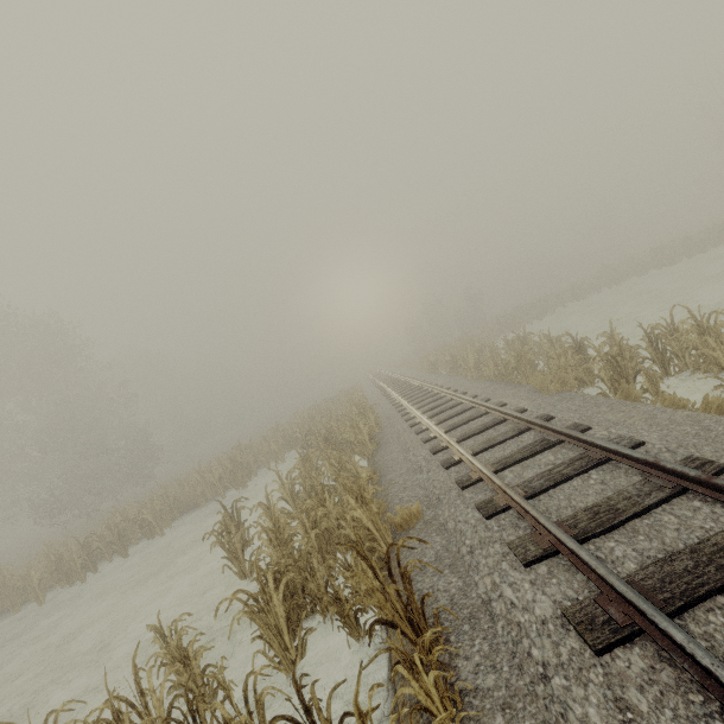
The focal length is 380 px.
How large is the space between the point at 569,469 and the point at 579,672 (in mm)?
3114

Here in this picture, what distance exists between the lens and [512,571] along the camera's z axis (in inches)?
160

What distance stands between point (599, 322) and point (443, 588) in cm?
2238

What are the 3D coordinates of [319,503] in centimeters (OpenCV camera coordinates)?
(-85, 291, 771)

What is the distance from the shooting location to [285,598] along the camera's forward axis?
5.97 m

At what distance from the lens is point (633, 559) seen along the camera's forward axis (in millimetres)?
3492

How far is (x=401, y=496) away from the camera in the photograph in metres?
7.78

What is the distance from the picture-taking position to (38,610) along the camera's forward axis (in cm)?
1465

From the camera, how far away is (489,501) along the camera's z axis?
5582 millimetres

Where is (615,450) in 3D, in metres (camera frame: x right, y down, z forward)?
(3.45, 1.21, 5.07)

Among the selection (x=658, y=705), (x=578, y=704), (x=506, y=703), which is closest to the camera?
(x=658, y=705)

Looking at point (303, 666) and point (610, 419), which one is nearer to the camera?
point (303, 666)

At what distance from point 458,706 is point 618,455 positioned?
3741 millimetres

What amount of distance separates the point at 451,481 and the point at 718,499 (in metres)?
3.96

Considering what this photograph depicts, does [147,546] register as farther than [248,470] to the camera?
No

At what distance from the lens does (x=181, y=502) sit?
70.6ft

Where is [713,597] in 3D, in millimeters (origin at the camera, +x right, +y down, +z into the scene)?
(2689, 1805, 2813)

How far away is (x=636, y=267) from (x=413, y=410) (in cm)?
2737

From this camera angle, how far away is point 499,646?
3.43 m

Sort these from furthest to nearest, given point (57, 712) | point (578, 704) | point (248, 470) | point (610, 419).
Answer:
point (248, 470) → point (610, 419) → point (57, 712) → point (578, 704)

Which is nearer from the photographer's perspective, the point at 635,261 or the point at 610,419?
the point at 610,419

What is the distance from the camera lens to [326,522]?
7.30 meters
